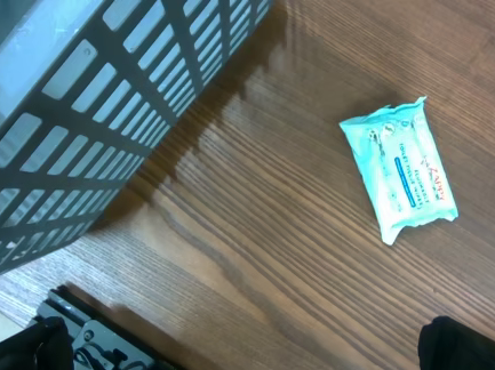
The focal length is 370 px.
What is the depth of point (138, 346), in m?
0.352
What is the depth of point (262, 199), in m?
0.376
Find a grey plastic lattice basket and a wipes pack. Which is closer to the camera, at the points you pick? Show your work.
Grey plastic lattice basket: pixel (15, 169), depth ≈ 15.8 cm
Wipes pack: pixel (389, 136), depth ≈ 34.5 cm
Depths: 15.8 < 34.5
Answer: grey plastic lattice basket
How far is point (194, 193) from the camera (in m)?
0.378
